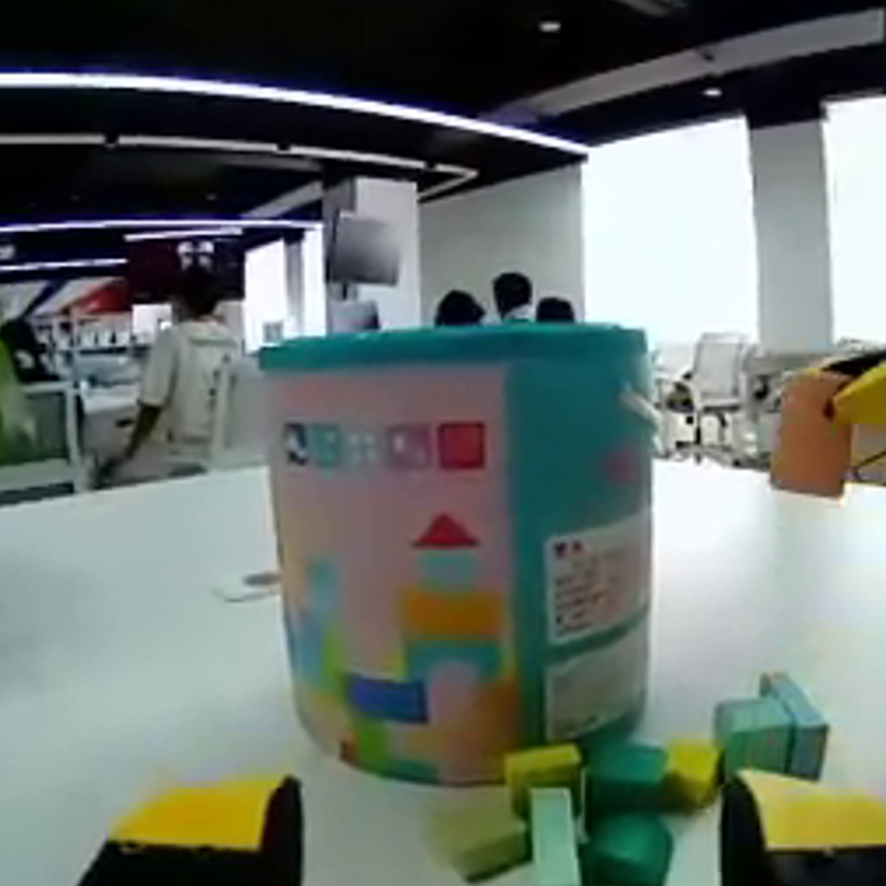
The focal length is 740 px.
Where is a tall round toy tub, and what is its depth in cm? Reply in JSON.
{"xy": [464, 471], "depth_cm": 29.1}
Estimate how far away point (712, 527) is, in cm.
75.0
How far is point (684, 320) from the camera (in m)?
5.414
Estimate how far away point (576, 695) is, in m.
0.320
